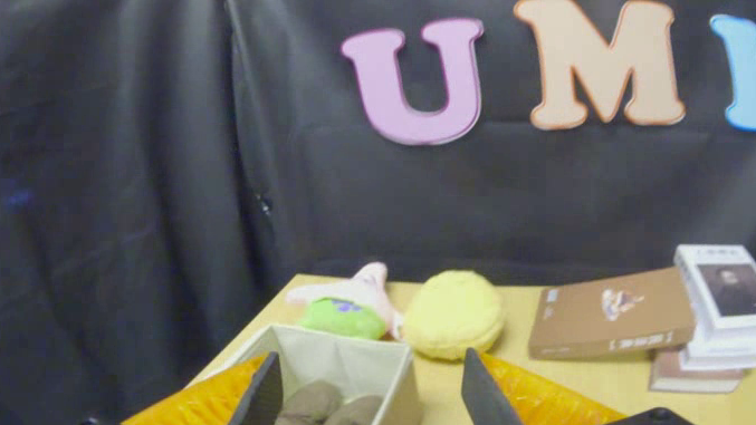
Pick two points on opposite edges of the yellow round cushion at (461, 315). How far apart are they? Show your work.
Actual span ≈ 15.5 cm
Edges: (404, 315), (504, 315)
Span in pixels = 504 − 404 = 100 px
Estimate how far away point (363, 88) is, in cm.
79.5
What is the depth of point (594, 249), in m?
0.727
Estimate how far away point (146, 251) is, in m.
0.713
